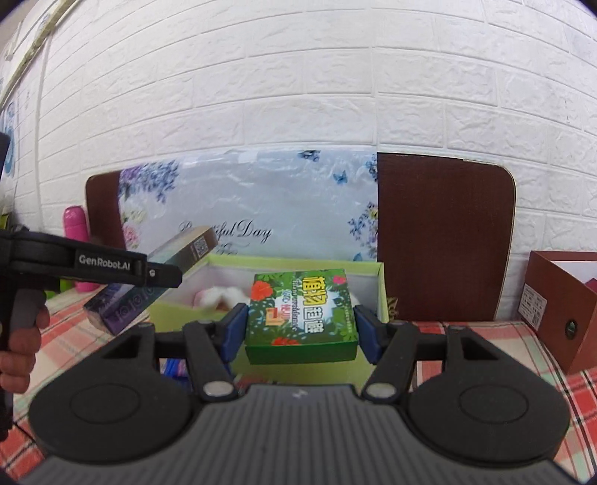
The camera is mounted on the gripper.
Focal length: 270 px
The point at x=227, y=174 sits 40.5 centimetres from the camera.
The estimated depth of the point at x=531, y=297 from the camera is 30.6 centimetres.
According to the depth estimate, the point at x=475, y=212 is 32.9 centimetres from the camera.
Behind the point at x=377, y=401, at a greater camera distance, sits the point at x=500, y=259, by 27.7 centimetres.
